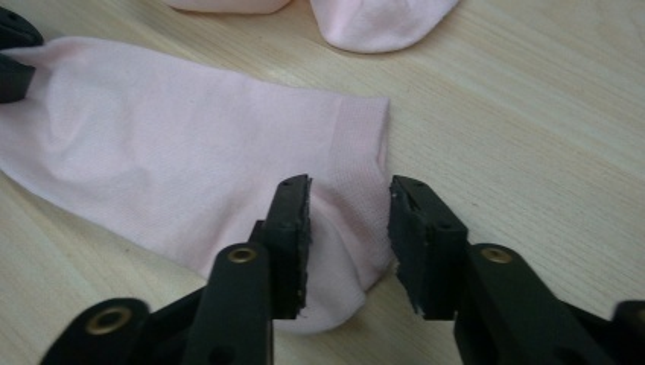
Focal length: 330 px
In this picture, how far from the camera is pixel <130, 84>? Around 14.5 cm.
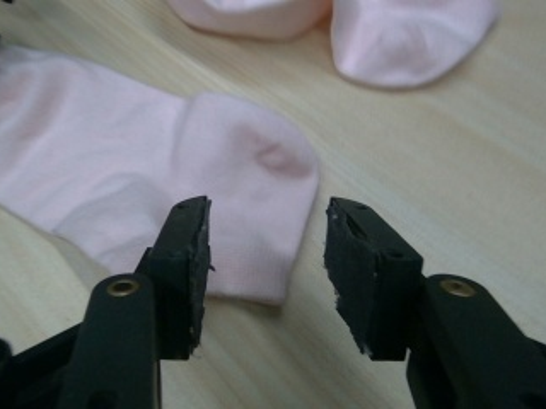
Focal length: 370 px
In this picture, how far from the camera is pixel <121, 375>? Around 4.7 cm.
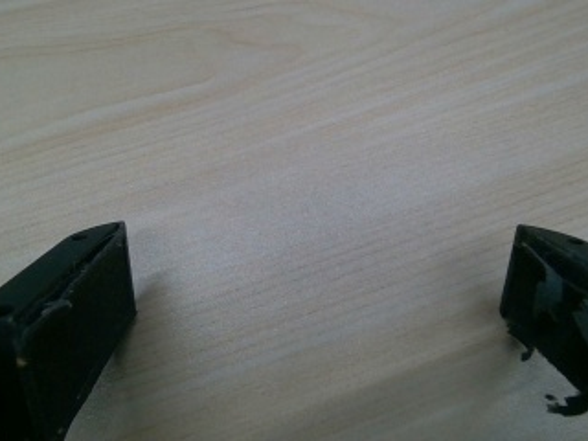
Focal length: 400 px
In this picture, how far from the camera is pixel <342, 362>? Around 9.3 cm.
